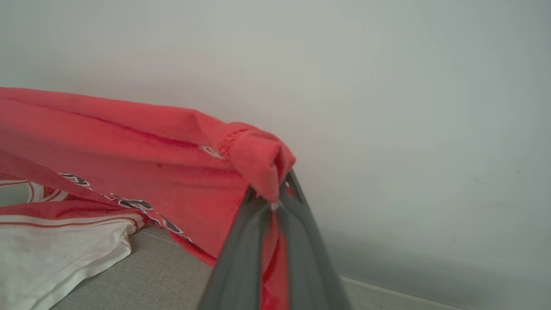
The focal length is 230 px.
Q: Looking at this photo, is the grey fabric bench @ 162,278 or the spot at pixel 492,151 farther from where the picture was taken?
A: grey fabric bench @ 162,278
Q: Between the grey fabric bench @ 162,278 and the spot at pixel 497,63, how far is it, in cm? Leave out the unit.
A: 37.1
Q: Estimate the distance from the camera to the spot at pixel 319,173. Answer in cm. Leave out the unit.
A: 28.3
Q: From this vantage point, how far off is the spot at pixel 157,12, in cm? Leave out the unit.
A: 24.4
